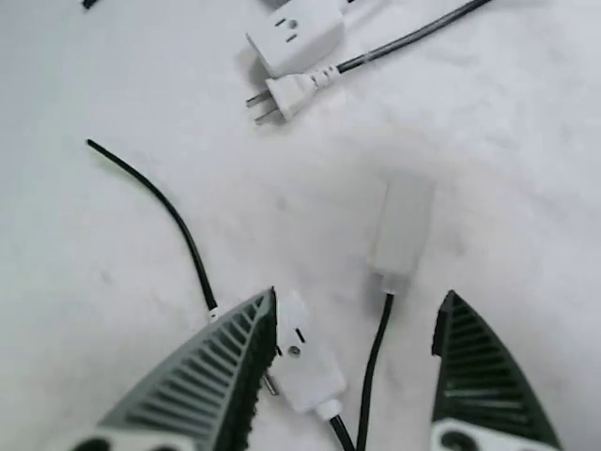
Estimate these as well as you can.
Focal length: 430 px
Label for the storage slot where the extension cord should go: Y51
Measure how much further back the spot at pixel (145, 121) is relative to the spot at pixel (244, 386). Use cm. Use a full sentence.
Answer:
Taking the spot at pixel (244, 386) as the reference, the spot at pixel (145, 121) is farther away by 12.3 centimeters.
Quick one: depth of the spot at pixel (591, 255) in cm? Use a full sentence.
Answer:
In camera coordinates, the spot at pixel (591, 255) has a depth of 17.9 centimeters.
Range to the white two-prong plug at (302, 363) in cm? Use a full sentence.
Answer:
The camera is separated from the white two-prong plug at (302, 363) by 18.9 centimeters.
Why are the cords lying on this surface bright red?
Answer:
They aren't red; they're black.
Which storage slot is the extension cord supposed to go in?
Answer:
The extension cord should go in slot Y51.
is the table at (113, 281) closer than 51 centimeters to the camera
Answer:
Yes.
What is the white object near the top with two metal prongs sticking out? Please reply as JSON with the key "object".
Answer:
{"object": "electrical plug"}
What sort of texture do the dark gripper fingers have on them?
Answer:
The gripper fingers have a row of parallel ridges.
